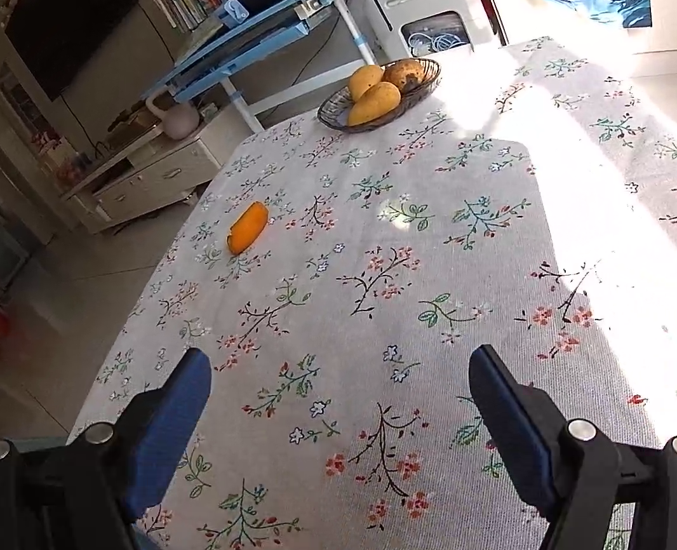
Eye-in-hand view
Seen from the camera, the surface at (353, 365) lies at a depth of 0.199 m.
The distance from the surface at (333, 60) to the surface at (351, 446) is 1.440 m.
As far as I can tell, the surface at (333, 60) is 1.305 m from the camera.
The picture puts the surface at (621, 366) at a depth of 0.123 m.
The distance between the camera and the surface at (354, 401) comes out to 0.183 m.
The distance of the surface at (372, 341) from the surface at (621, 366) is about 0.124 m.
